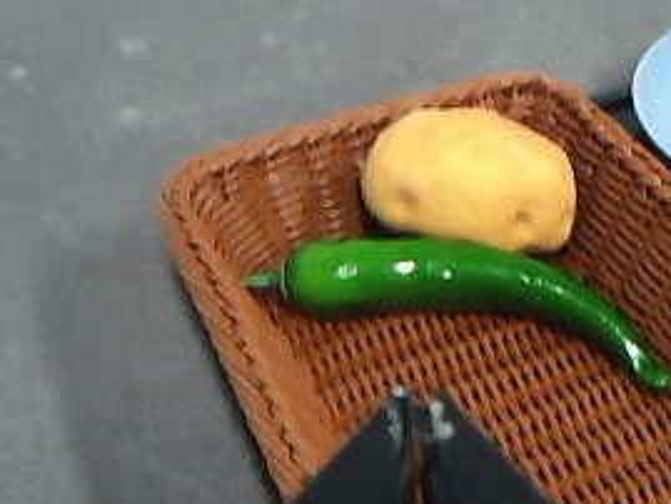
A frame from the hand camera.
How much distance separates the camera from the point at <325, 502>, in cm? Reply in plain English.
From the viewpoint of this photo, the point at <325, 502> is 10.3cm away.
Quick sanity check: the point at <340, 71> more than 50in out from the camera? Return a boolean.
false
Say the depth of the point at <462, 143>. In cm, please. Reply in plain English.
In this image, the depth of the point at <462, 143> is roughly 44.8cm.
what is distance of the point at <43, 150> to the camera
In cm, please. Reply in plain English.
The point at <43, 150> appears at a camera distance of 59.2cm.
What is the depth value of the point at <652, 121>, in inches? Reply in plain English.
The distance between the lens and the point at <652, 121> is 21.6in.
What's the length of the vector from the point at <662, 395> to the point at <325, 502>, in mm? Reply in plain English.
distance from the point at <662, 395> to the point at <325, 502> is roughly 340mm
